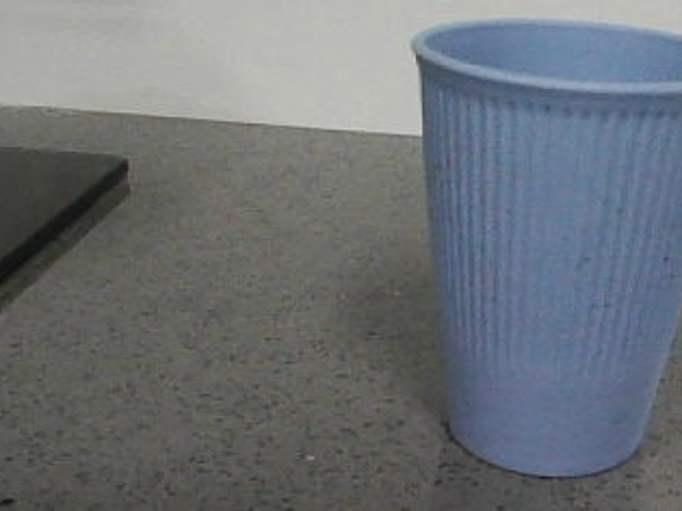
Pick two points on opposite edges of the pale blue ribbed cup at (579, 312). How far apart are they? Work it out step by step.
Real size ~ 12.4 cm
Endpoints: (579, 22), (579, 475)
Size in the image = 475 - 22 = 453 px
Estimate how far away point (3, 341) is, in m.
0.33
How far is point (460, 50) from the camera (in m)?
0.28
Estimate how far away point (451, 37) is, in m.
0.28
